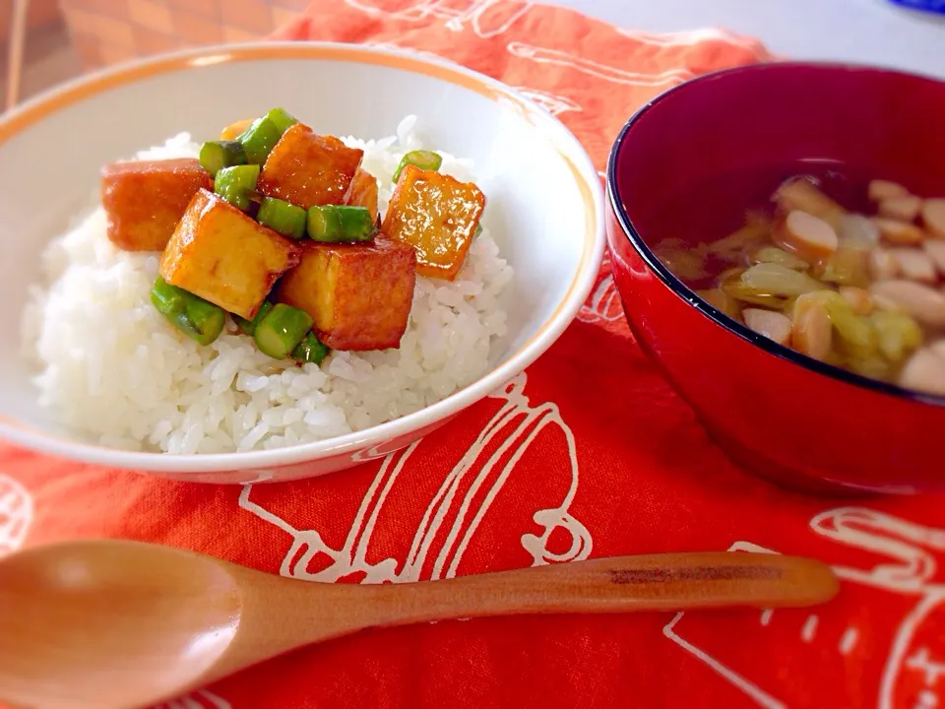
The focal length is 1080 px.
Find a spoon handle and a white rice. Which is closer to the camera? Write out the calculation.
Spoon handle: at (621, 587), depth ≈ 22.3 cm
White rice: at (231, 376), depth ≈ 27.0 cm
Comparison: 22.3 < 27.0
Closer to the camera: spoon handle
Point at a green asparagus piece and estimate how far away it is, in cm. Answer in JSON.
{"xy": [188, 312], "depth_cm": 26.7}
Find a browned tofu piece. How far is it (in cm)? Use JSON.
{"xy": [225, 255], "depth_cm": 25.7}
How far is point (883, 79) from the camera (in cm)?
27.1
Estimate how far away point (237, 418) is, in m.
0.267
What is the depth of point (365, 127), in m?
0.346
